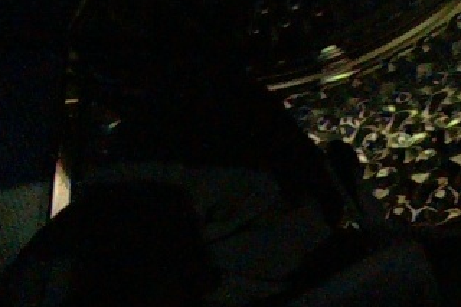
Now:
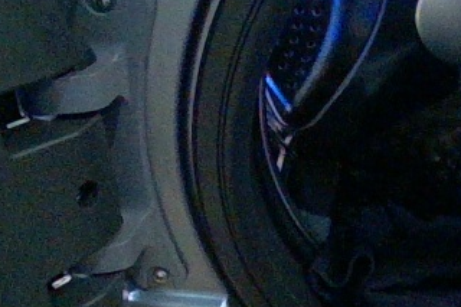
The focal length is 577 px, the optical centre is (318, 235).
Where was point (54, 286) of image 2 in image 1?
out of view
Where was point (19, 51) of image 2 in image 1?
out of view
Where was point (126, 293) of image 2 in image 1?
out of view
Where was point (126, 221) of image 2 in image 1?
out of view
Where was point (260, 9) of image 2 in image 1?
out of view
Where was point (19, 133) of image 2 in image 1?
out of view
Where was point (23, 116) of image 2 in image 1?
out of view
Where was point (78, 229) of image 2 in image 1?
out of view
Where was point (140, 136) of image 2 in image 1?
out of view
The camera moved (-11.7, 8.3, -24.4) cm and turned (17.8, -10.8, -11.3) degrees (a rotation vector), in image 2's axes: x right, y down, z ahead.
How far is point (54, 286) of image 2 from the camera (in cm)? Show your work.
Match in image 1: out of view, so can't triangulate
Depth ≈ 26.9 cm
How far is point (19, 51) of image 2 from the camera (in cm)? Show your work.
Match in image 1: out of view, so can't triangulate
Depth ≈ 20.5 cm
